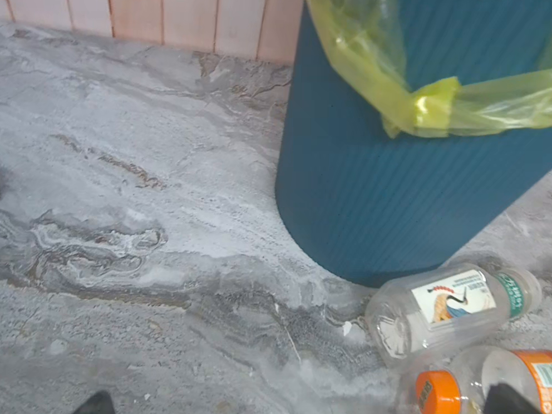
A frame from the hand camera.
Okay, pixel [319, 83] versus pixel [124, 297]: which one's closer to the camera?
pixel [319, 83]
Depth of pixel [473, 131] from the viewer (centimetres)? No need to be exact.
16
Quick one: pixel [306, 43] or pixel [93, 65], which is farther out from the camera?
pixel [93, 65]
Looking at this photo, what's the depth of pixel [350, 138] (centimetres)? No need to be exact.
24
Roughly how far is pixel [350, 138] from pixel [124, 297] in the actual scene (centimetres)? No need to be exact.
21
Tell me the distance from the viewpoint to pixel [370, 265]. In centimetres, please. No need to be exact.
32
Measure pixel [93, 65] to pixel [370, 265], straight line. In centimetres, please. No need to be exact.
38
